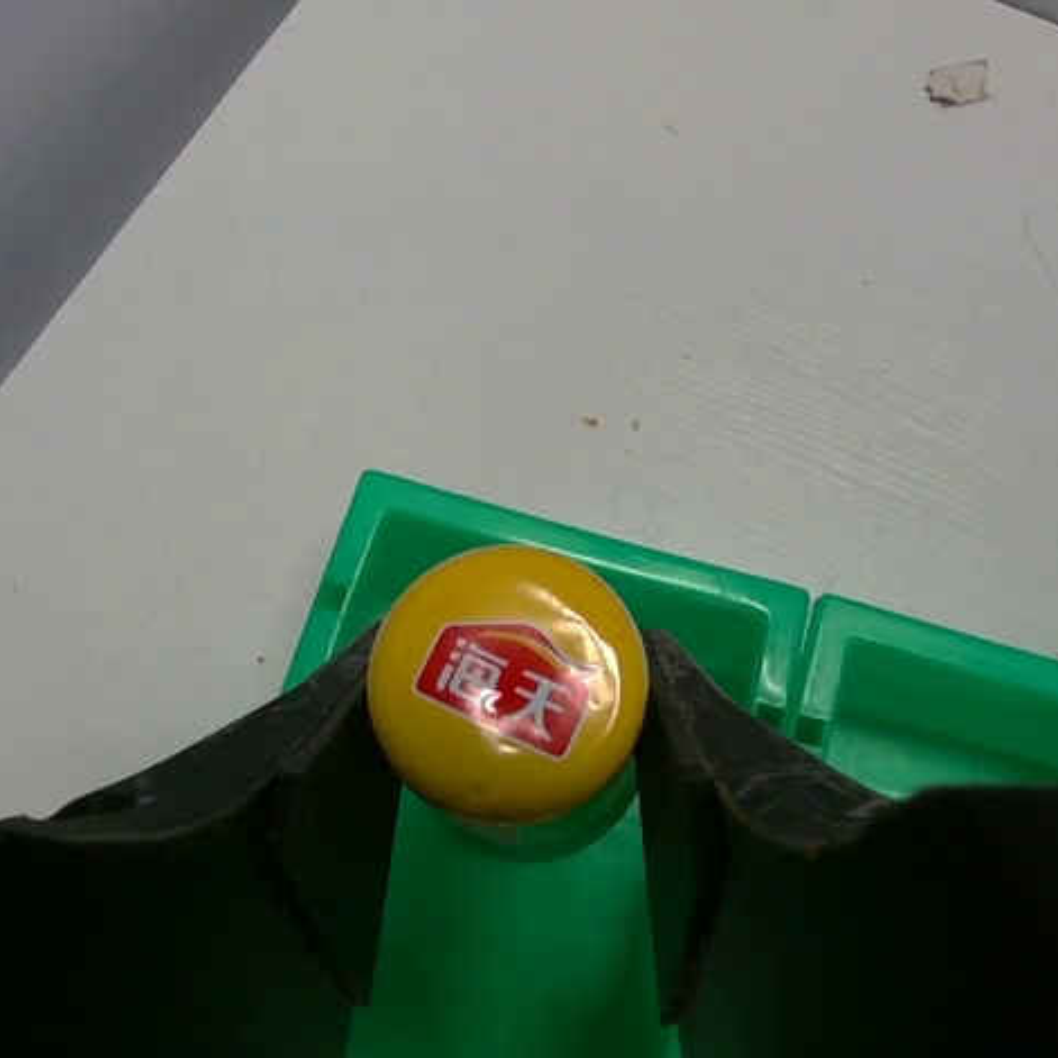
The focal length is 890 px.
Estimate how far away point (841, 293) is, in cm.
33.6
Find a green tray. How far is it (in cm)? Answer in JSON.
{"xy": [513, 967], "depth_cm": 26.5}
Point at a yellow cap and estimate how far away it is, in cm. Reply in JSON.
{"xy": [508, 675], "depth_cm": 10.1}
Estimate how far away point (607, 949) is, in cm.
26.7
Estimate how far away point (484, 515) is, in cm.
22.6
